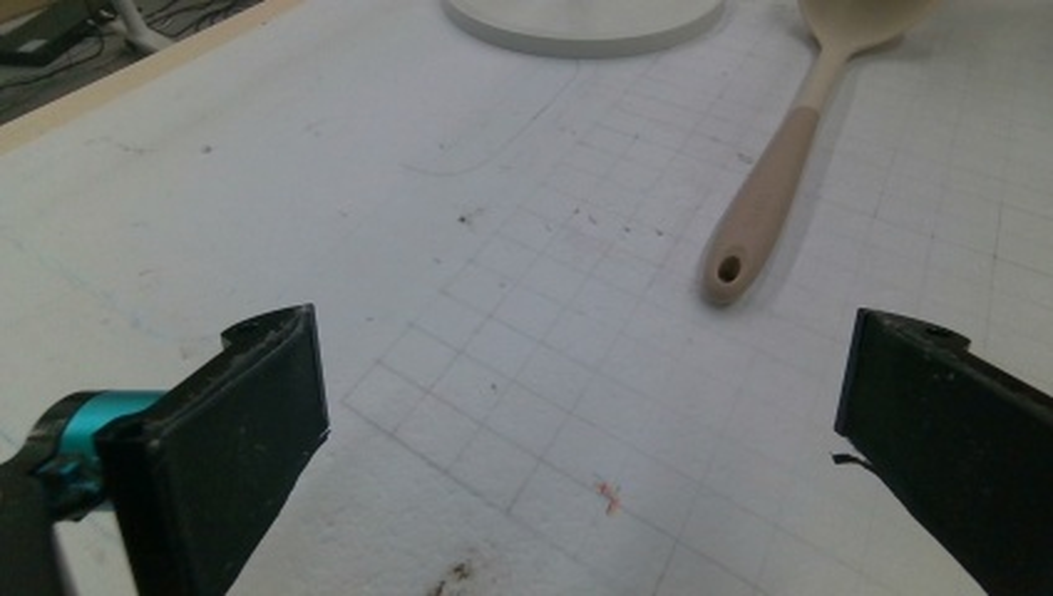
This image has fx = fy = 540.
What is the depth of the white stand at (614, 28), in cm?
36.0
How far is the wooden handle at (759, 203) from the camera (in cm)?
22.6
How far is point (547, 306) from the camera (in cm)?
21.7
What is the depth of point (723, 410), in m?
0.187
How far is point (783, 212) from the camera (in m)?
0.234
